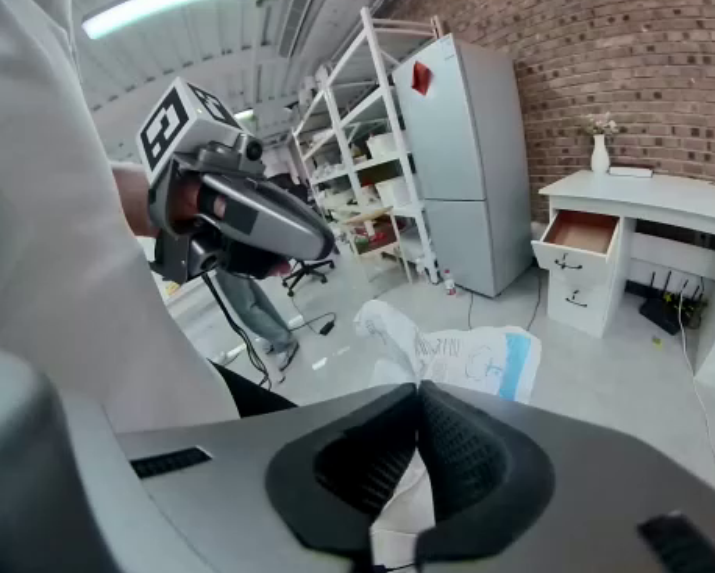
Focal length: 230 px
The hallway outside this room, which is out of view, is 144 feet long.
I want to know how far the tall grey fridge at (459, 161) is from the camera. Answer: 1.14m
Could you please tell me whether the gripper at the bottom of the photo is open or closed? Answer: The gripper looks closed, with its tips together at the top and some white material between its jaws.
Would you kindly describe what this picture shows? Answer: A gripper holds some crumpled white material in a room with shelving, furniture, a brick-patterned wall and a person in light clothing holding another device.
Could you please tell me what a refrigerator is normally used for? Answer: Keeping food and drinks cold
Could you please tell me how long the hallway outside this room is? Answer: The hallway is 144 feet long.
